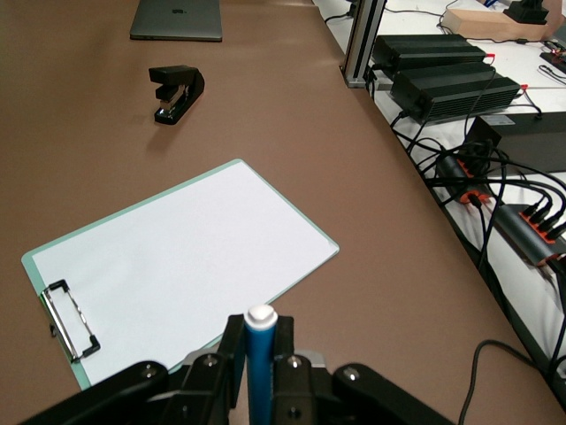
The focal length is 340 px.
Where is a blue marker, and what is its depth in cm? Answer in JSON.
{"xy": [260, 318], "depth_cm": 14.4}
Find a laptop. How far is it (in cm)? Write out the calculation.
Pixel: (160, 19)
Edges: (133, 20), (220, 20)
Size in the image = 220 − 133 = 87 px
Physical size ≈ 21.4 cm
Depth = focal length × physical size / size in the image = 340 × 21.4 / 87 = 83.6 cm
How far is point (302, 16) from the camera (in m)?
1.004
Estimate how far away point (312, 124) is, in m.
0.630
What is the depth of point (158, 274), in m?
0.389
